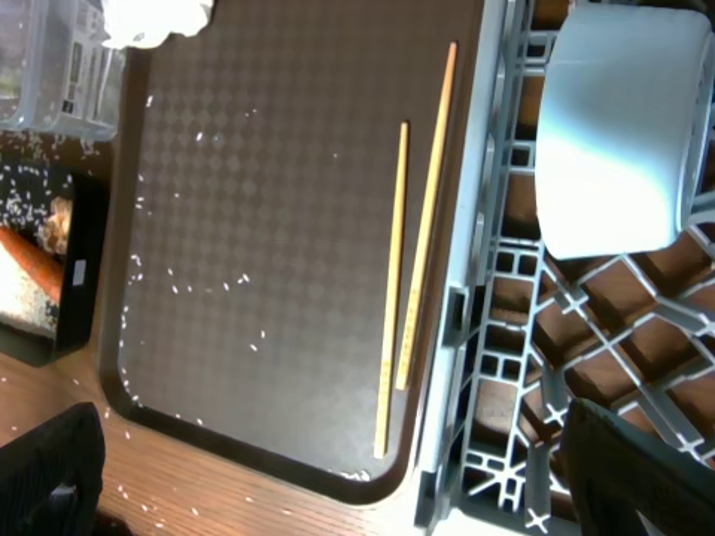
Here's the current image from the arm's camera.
Question: Please determine whether pixel (340, 42) is closer to the camera than pixel (639, 73).
Answer: no

Question: Pick the farther one: pixel (243, 396) or pixel (116, 506).
Answer: pixel (116, 506)

Question: What depth does the camera see pixel (349, 154) at, in cm? Number only.
Answer: 35.5

